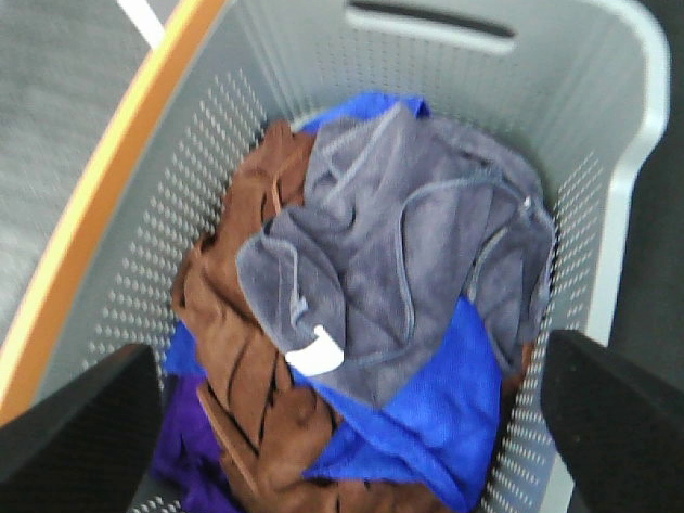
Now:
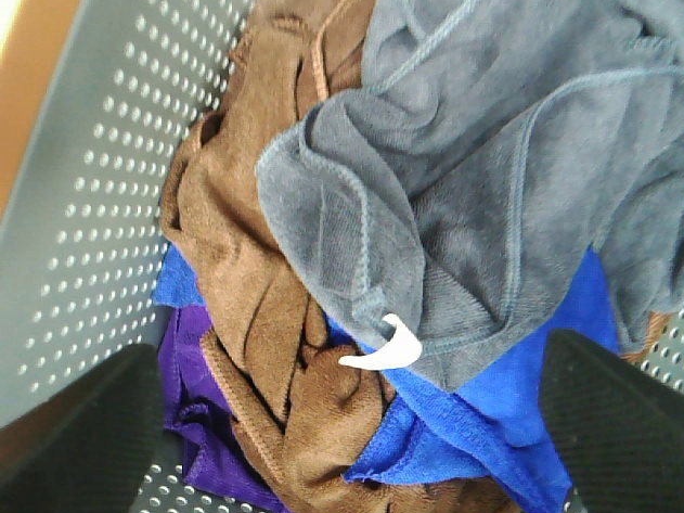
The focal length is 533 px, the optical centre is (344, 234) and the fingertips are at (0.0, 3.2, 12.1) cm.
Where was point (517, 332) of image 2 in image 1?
[419, 357]
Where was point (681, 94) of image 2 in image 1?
[503, 197]
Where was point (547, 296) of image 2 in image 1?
[435, 328]
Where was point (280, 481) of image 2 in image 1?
[256, 495]
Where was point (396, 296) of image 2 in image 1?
[323, 316]
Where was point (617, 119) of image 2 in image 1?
[453, 209]
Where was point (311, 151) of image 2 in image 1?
[268, 238]
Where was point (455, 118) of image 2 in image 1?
[364, 222]
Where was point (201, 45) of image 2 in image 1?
[202, 191]
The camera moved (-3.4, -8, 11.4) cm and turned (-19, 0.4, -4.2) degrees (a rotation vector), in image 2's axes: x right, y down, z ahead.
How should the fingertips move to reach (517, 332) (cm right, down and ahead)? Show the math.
Same point in image 1: (419, 357)
Lens distortion: small
Corrected for the turn = (419, 357) rotated by (19, -0.4, 4.2) degrees = (411, 183)
Parallax in y = 183 - 332 = -149 px
Pixels from centre = 183 - 234 = -51 px
Depth = (focal length * move down - pixels from centre * move ahead) / parallax = (533 * (-8) - (-51) * 11.4) / (-149) = (-4264 - (-581.4)) / (-149) = -3682.6 / (-149) = 24.7 cm
Right of the camera = (x - centre x) * depth / focal length = (517 - 344) * 24.7 / 533 = 8.0 cm
Down from the camera = (y - centre y) * depth / focal length = (332 - 234) * 24.7 / 533 = 4.5 cm
From the fingertips = (right, down, depth) - fingertips = (8.0, 4.5, 24.7) - (0.0, 3.2, 12.1) = (8.0, 1.3, 12.6) cm
Between the fingers? no
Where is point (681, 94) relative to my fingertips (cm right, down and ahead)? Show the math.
Same point in image 1: (503, 197)
Lens distortion: small
Corrected for the turn = (503, 197) rotated by (19, -0.4, 4.2) degrees = (521, 22)
Parallax in x = 521 - 681 = -160 px
Pixels from centre = 521 - 344 = 177 px
Depth = (focal length * move right - pixels from centre * move ahead) / parallax = (533 * (-3.4) - 177 * 11.4) / (-160) = (-1812.2 - 2017.8) / (-160) = -3830 / (-160) = 23.9 cm
Right of the camera ≈ 14.9 cm
Down from the camera ≈ -6.2 cm
From the fingertips = (right, down, depth) - fingertips = (14.9, -6.2, 23.9) - (0.0, 3.2, 12.1) = (14.9, -9.4, 11.8) cm
Between the fingers? no
